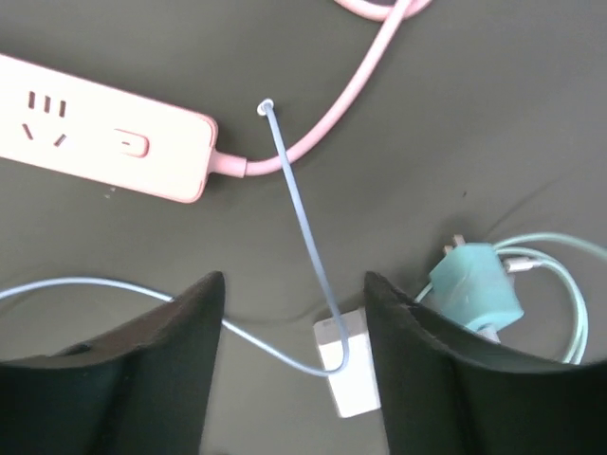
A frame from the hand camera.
Question: Pixel <284, 400> or pixel <290, 180>: which one is farther away from the camera?
Answer: pixel <284, 400>

Question: i need the depth for pixel <162, 317>
(Unit: m) No need to be exact. Digits only.
Answer: 0.10

Question: Of pixel <551, 156> and pixel <172, 435>, which is a longer way from the camera?
Answer: pixel <551, 156>

Question: How much distance lies between pixel <162, 317> and pixel <350, 126>, point to point? (Unit: m) No need to be exact. Digits only.
Answer: 0.16

Question: What distance is there between pixel <172, 435> and pixel <78, 217>? (Unit: m) No need to be exact. Digits only.
Answer: 0.16

Question: Could you check if pixel <350, 126> is closer to the camera than 0.31 meters?
Answer: Yes.

Question: Can you measure pixel <290, 180> to pixel <551, 156>? (Unit: m) No need to be exact. Digits only.
Answer: 0.17

Question: For this image, determine the depth of pixel <78, 217>. (Unit: m) No need to be exact. Digits only.
Answer: 0.21

